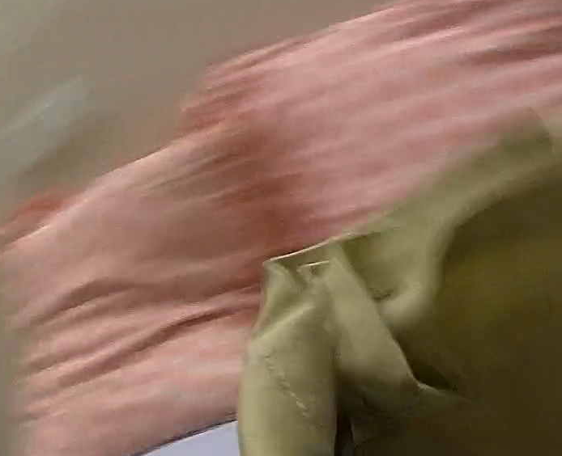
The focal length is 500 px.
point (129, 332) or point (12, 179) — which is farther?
point (12, 179)

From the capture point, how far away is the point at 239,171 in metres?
0.624

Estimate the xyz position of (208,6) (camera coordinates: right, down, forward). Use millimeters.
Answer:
(-103, -313, 648)

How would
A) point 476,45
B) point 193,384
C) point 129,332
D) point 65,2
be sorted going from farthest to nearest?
point 65,2
point 129,332
point 193,384
point 476,45

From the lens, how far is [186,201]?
60.7cm

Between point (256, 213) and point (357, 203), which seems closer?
point (357, 203)

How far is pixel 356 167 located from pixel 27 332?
1.765 feet

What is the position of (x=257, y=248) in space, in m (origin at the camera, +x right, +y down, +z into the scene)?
(-0.028, 0.025, 0.616)

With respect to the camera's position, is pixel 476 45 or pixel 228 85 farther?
pixel 228 85

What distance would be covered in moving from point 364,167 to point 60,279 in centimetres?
44.6

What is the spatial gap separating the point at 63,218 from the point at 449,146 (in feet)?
1.745

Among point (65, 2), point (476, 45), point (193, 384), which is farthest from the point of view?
point (65, 2)

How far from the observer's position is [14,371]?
82.1 cm

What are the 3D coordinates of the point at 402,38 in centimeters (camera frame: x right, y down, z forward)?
(11.9, -19.8, 47.9)

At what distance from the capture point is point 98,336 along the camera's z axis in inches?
23.52

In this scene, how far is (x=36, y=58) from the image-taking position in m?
0.720

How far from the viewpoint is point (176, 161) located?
0.619 m

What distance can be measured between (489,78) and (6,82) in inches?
29.02

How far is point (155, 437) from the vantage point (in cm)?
50.0

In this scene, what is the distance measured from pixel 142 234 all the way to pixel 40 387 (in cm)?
25.7

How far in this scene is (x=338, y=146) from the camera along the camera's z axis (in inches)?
18.68

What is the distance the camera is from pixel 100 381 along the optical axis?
0.562 metres

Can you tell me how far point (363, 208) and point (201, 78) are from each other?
0.343 meters
